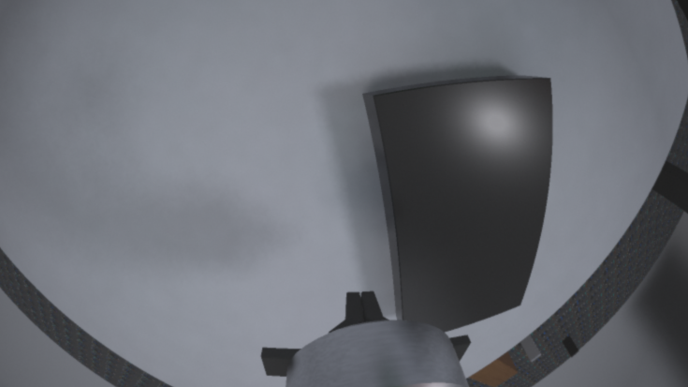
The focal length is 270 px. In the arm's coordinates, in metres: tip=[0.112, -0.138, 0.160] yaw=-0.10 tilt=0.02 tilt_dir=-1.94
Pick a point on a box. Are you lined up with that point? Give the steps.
Box: pixel (462, 192)
Where the gripper would land: (349, 233)
Gap right in the picture ~ 0.070 m
Gap up in the picture ~ 0.052 m
Picture right, in the arm's axes = (cos(yaw), sin(yaw)) = (cos(-0.10), sin(-0.10)) = (0.995, -0.100)
Picture up, in the arm's axes = (-sin(yaw), cos(yaw)) = (0.100, 0.995)
Move = gap right * picture right + gap up * picture up = 0.070 * (0.995, -0.100) + 0.052 * (0.100, 0.995) = (0.075, 0.045) m
Target = tip + move = (0.112, -0.138) + (0.075, 0.045) = (0.187, -0.093) m
Distance to move = sqrt(0.075**2 + 0.045**2) = 0.087 m
Lined up (within 0.02 m)? 0.087 >= 0.02, so no
